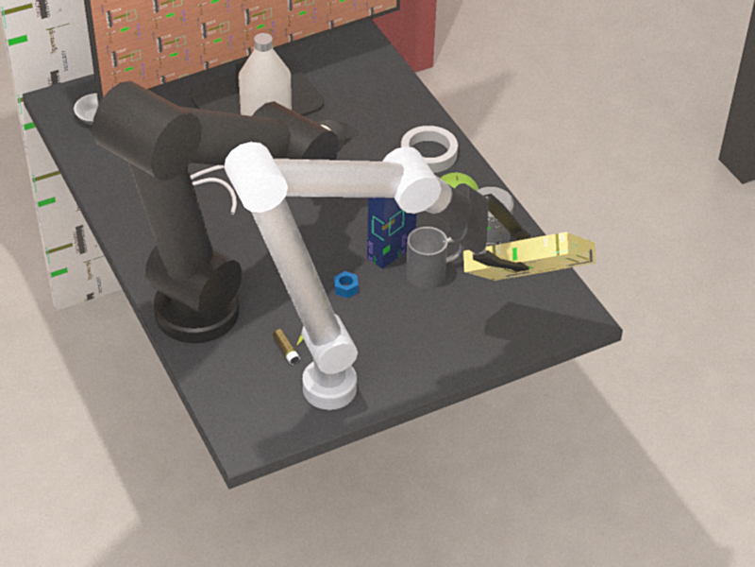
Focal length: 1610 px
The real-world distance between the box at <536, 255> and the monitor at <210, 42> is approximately 0.79 m.
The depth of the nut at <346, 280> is 2.72 m.
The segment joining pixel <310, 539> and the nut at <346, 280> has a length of 0.62 m.
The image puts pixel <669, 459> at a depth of 3.23 m.
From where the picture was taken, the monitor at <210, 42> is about 2.90 m away.
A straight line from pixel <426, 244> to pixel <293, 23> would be 0.53 m long.
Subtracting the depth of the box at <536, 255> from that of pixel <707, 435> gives 0.80 m.
